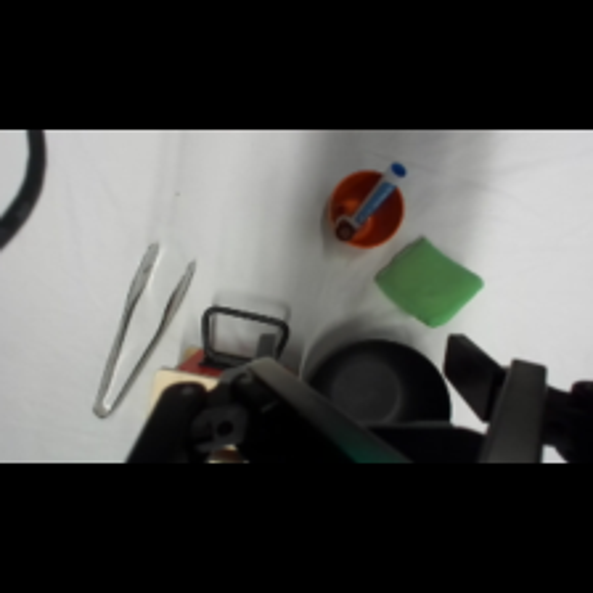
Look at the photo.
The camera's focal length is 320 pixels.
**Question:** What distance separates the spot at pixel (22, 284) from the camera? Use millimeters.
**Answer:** ~424 millimeters.

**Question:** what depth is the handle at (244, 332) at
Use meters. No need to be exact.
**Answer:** ~0.44 meters.

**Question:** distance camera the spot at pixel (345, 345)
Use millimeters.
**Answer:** ~406 millimeters.

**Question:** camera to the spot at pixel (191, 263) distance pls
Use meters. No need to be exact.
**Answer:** ~0.43 meters.

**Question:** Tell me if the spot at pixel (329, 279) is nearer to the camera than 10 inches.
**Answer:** No.

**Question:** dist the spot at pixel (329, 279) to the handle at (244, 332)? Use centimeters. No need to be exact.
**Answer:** ~14 centimeters.

